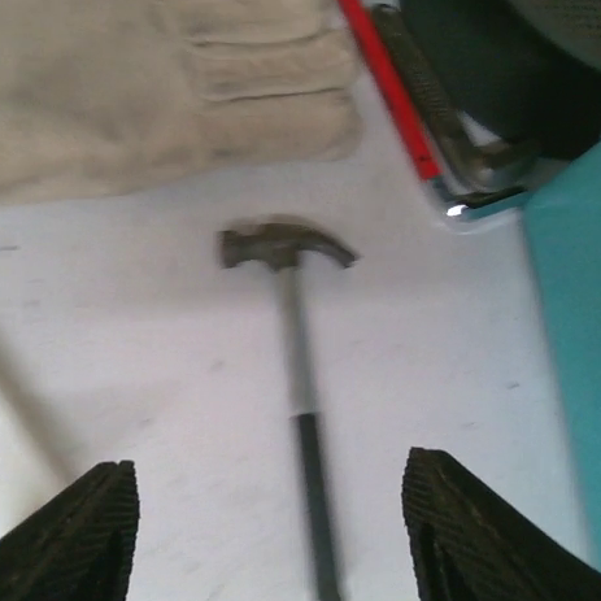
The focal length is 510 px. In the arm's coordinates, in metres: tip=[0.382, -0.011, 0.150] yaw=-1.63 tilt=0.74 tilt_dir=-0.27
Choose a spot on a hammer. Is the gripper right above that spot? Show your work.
Hammer: pixel (274, 243)
Spot straight below the gripper: (209, 453)
Error right in the image ~ 0.027 m
Error up in the image ~ 0.094 m
Image right, in the arm's axes = (cos(yaw), sin(yaw)) = (cos(-1.63), sin(-1.63)) = (-0.059, -0.998)
Image up, in the arm's axes = (-sin(yaw), cos(yaw)) = (0.998, -0.059)
Move = error right * image right + error up * image up = 0.027 * (-0.059, -0.998) + 0.094 * (0.998, -0.059) = (0.092, -0.032) m
Target = tip + move = (0.382, -0.011) + (0.092, -0.032) = (0.474, -0.043) m
Length of the move = sqrt(0.092**2 + (-0.032)**2) = 0.097 m
Lined up (within 0.02 m)? 0.097 >= 0.02, so no
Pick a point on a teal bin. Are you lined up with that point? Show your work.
Teal bin: pixel (600, 223)
Spot straight below the gripper: (209, 453)
Error right in the image ~ 0.162 m
Error up in the image ~ 0.096 m
Image right, in the arm's axes = (cos(yaw), sin(yaw)) = (cos(-1.63), sin(-1.63)) = (-0.059, -0.998)
Image up, in the arm's axes = (-sin(yaw), cos(yaw)) = (0.998, -0.059)
Move = error right * image right + error up * image up = 0.162 * (-0.059, -0.998) + 0.096 * (0.998, -0.059) = (0.086, -0.167) m
Target = tip + move = (0.382, -0.011) + (0.086, -0.167) = (0.468, -0.178) m
Length of the move = sqrt(0.086**2 + (-0.167)**2) = 0.188 m
Lined up (within 0.02 m)? 0.188 >= 0.02, so no
